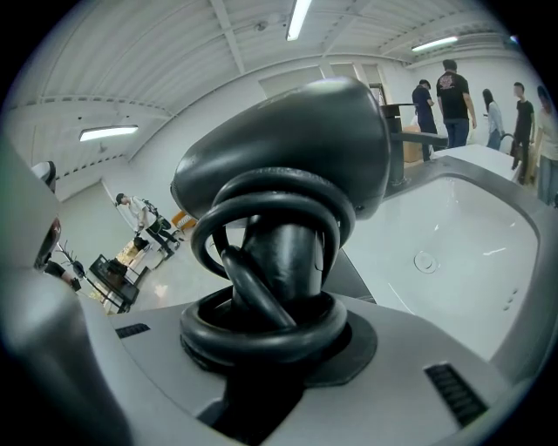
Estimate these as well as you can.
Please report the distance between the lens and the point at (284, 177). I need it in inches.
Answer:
2.7 inches
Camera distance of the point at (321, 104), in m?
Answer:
0.061 metres
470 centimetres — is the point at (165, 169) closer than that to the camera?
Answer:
yes
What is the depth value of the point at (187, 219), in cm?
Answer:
278.8 centimetres
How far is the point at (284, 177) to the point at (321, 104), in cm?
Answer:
5.2 centimetres
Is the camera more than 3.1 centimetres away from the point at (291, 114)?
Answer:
yes
